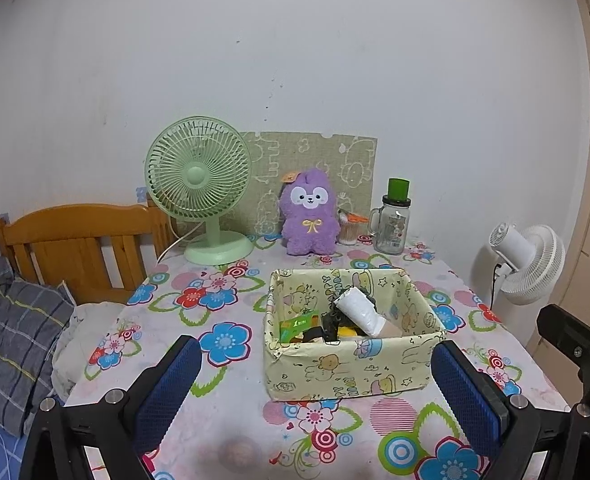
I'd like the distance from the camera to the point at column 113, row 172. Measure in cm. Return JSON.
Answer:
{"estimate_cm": 68.7}
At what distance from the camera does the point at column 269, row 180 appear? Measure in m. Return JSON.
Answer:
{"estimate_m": 0.738}
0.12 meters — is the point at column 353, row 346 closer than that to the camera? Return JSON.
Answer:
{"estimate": false}
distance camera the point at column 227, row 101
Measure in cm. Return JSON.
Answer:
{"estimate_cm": 65.1}
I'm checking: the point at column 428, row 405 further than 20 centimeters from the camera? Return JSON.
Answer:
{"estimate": true}
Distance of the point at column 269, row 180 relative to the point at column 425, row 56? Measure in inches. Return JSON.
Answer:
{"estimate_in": 23.3}
